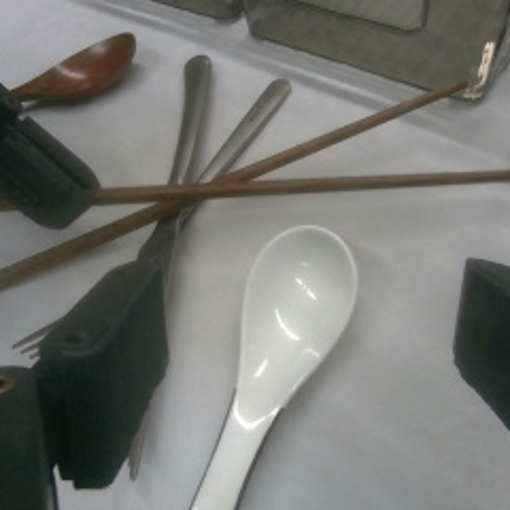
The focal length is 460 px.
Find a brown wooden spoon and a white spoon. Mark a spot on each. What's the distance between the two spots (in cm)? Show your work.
Brown wooden spoon: at (92, 69), depth ≈ 27.4 cm
White spoon: at (302, 279), depth ≈ 17.8 cm
Offset in the image plane ≈ 16.9 cm
Depth offset = 27.4 − 17.8 = 9.6 cm
Straight-line distance = √(offset in the image plane² + depth offset²) = √(16.9² + 9.6²) = 19.4 cm
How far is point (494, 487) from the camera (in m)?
0.146
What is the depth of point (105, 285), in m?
0.086
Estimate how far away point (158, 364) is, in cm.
9.2
